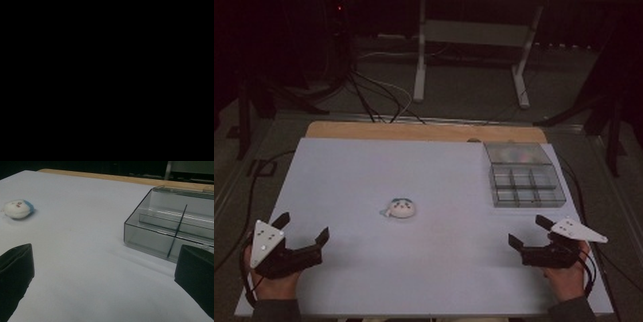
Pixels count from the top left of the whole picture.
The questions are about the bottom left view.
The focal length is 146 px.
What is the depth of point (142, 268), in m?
0.191
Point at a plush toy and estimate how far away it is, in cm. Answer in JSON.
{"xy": [17, 208], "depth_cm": 30.1}
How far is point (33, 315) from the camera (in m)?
0.161
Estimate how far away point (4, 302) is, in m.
0.060
